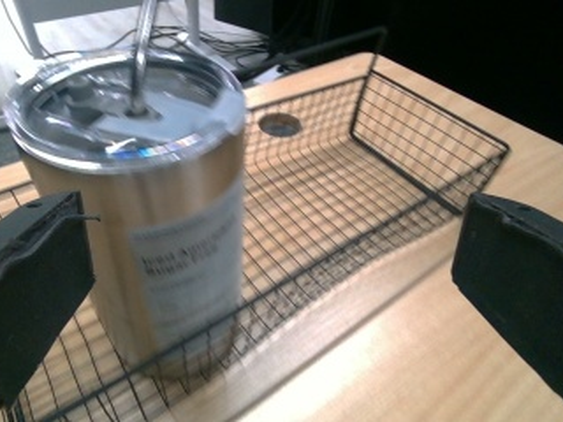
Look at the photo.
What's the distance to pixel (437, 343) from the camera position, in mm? 276 millimeters.
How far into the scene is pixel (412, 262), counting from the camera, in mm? Approximately 325 millimeters.
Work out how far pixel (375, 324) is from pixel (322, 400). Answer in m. Looks like 0.069 meters.
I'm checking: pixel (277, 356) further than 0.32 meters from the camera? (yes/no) No
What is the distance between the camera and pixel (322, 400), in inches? Maybe 9.4 inches.
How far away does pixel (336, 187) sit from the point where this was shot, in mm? About 385 millimeters.
